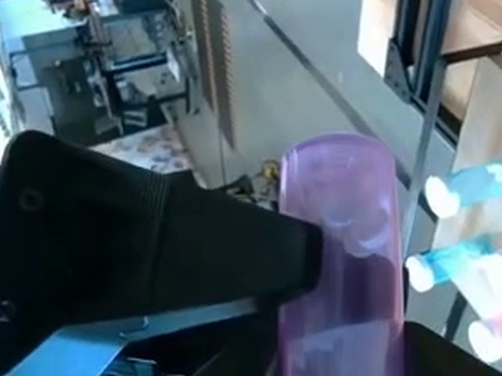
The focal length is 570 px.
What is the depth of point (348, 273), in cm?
10.2
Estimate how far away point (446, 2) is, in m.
0.612
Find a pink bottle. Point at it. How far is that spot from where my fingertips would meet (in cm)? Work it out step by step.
Where the fingertips would meet: pixel (347, 350), depth ≈ 11.0 cm
Pink bottle: pixel (341, 325), depth ≈ 9.8 cm
Ahead = object depth − fingertip depth = 9.8 − 11.0 = -1.2 cm
Right of the fingertips ≈ -0.2 cm
Down from the fingertips ≈ -0.6 cm
Total distance = √(ahead² + right² + down²) = √((-1.2)² + (-0.2)² + (-0.6)²) = 1.4 cm
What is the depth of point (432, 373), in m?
0.084
